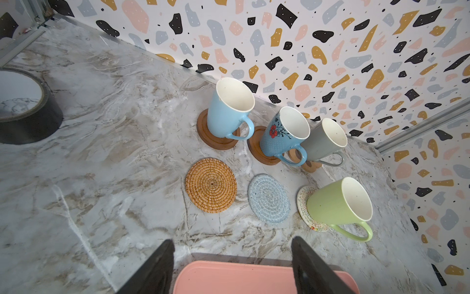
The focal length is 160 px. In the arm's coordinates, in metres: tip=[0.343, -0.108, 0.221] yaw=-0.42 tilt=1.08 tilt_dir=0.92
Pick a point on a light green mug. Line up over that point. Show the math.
Light green mug: pixel (335, 203)
Spot straight below the gripper: (177, 262)
Gap right in the image: about 0.277 m
Gap up in the image: about 0.091 m
Image right, in the arm's axes = (cos(yaw), sin(yaw)) = (cos(-0.42), sin(-0.42)) = (0.913, -0.408)
Image up, in the arm's axes = (-sin(yaw), cos(yaw)) = (0.408, 0.913)
Move = gap right * image right + gap up * image up = 0.277 * (0.913, -0.408) + 0.091 * (0.408, 0.913) = (0.290, -0.030) m
Goal = tip + move = (0.343, -0.108) + (0.290, -0.030) = (0.633, -0.138) m
Length of the move = sqrt(0.290^2 + (-0.030)^2) = 0.292 m
Lined up already (within 0.02 m)? 0.292 >= 0.02, so no
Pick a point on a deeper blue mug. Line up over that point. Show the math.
Deeper blue mug: pixel (282, 132)
Spot straight below the gripper: (177, 262)
Gap right in the image: about 0.160 m
Gap up in the image: about 0.211 m
Image right, in the arm's axes = (cos(yaw), sin(yaw)) = (cos(-0.42), sin(-0.42)) = (0.913, -0.408)
Image up, in the arm's axes = (-sin(yaw), cos(yaw)) = (0.408, 0.913)
Move = gap right * image right + gap up * image up = 0.160 * (0.913, -0.408) + 0.211 * (0.408, 0.913) = (0.232, 0.127) m
Goal = tip + move = (0.343, -0.108) + (0.232, 0.127) = (0.575, 0.019) m
Length of the move = sqrt(0.232^2 + 0.127^2) = 0.264 m
Lined up already (within 0.02 m)? 0.264 >= 0.02, so no
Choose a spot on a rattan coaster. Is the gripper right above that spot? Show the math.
Rattan coaster: pixel (211, 185)
Spot straight below the gripper: (177, 262)
Gap right in the image: about 0.045 m
Gap up in the image: about 0.123 m
Image right, in the arm's axes = (cos(yaw), sin(yaw)) = (cos(-0.42), sin(-0.42)) = (0.913, -0.408)
Image up, in the arm's axes = (-sin(yaw), cos(yaw)) = (0.408, 0.913)
Move = gap right * image right + gap up * image up = 0.045 * (0.913, -0.408) + 0.123 * (0.408, 0.913) = (0.091, 0.094) m
Goal = tip + move = (0.343, -0.108) + (0.091, 0.094) = (0.434, -0.014) m
Length of the move = sqrt(0.091^2 + 0.094^2) = 0.131 m
Lined up (within 0.02 m)? 0.131 >= 0.02, so no
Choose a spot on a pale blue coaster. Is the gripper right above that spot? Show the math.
Pale blue coaster: pixel (268, 198)
Spot straight below the gripper: (177, 262)
Gap right in the image: about 0.179 m
Gap up in the image: about 0.113 m
Image right, in the arm's axes = (cos(yaw), sin(yaw)) = (cos(-0.42), sin(-0.42)) = (0.913, -0.408)
Image up, in the arm's axes = (-sin(yaw), cos(yaw)) = (0.408, 0.913)
Move = gap right * image right + gap up * image up = 0.179 * (0.913, -0.408) + 0.113 * (0.408, 0.913) = (0.210, 0.030) m
Goal = tip + move = (0.343, -0.108) + (0.210, 0.030) = (0.553, -0.078) m
Length of the move = sqrt(0.210^2 + 0.030^2) = 0.212 m
Lined up (within 0.02 m)? 0.212 >= 0.02, so no
